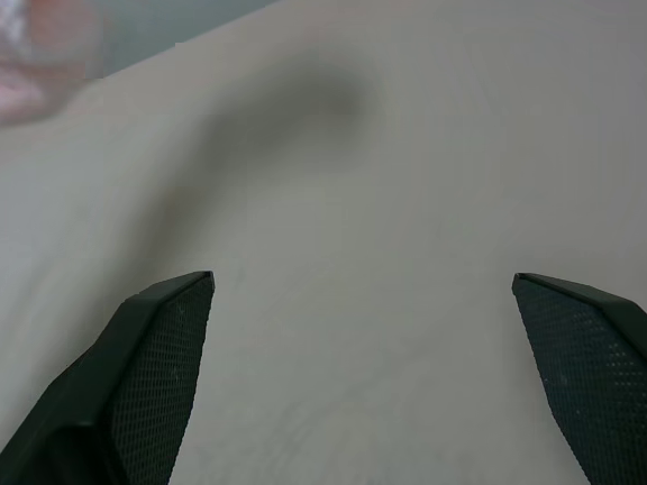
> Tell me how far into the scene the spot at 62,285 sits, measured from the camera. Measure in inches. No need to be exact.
13
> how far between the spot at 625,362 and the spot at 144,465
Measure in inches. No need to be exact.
3
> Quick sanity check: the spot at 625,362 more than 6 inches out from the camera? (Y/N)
N
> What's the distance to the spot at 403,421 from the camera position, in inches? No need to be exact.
7
